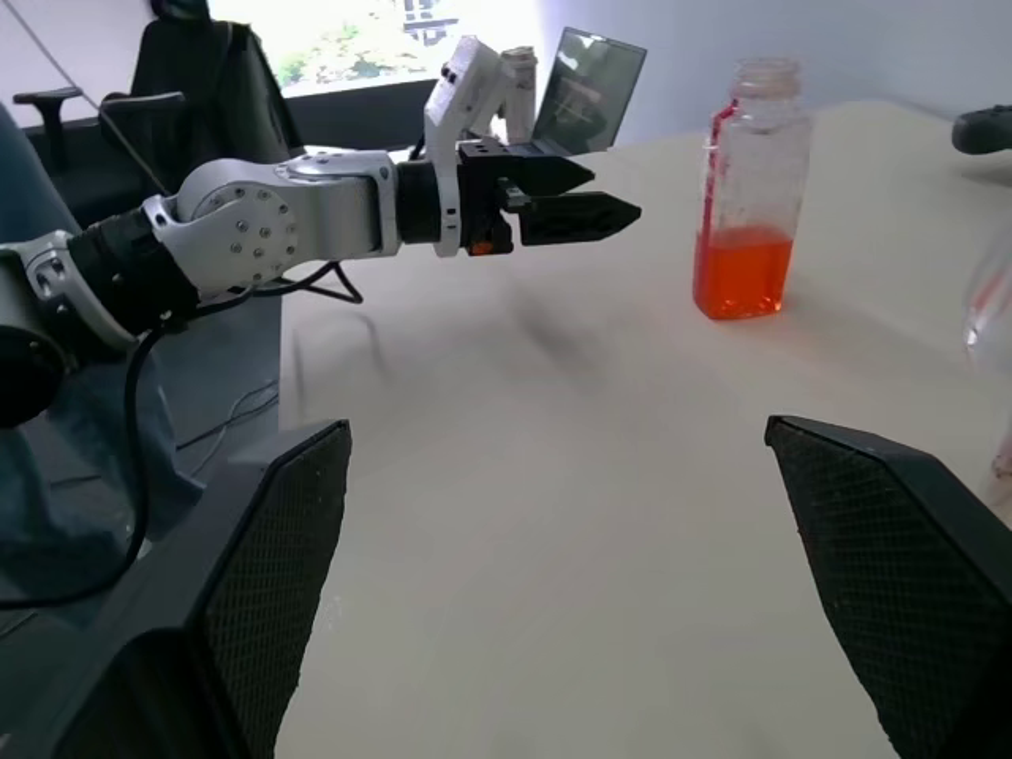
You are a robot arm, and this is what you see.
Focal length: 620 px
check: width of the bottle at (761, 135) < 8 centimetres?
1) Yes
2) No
1) Yes

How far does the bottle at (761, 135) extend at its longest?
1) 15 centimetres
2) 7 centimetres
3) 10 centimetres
1) 15 centimetres

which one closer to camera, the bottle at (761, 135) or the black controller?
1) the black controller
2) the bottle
2) the bottle

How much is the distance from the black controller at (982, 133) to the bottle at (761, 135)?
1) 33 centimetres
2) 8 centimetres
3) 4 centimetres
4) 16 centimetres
1) 33 centimetres

